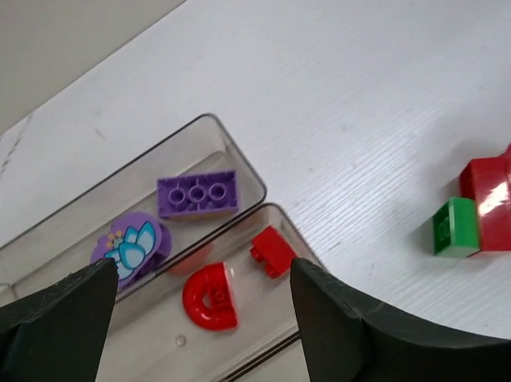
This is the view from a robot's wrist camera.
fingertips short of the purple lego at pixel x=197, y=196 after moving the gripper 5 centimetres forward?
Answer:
Yep.
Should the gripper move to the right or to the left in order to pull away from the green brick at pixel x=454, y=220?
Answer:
left
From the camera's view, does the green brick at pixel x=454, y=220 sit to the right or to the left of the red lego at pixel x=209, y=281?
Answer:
right
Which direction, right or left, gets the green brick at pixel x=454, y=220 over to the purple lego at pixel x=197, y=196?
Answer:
left
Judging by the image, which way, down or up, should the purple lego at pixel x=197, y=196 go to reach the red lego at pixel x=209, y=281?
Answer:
down
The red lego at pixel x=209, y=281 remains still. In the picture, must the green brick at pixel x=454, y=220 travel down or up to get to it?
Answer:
down
